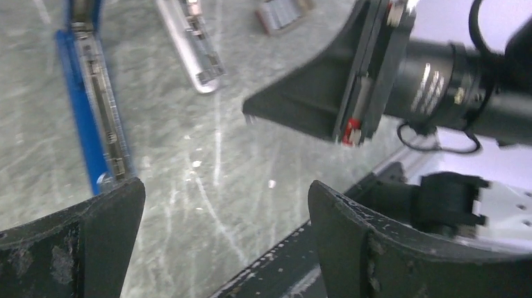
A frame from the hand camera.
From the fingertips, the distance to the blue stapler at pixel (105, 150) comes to 12.7 centimeters.
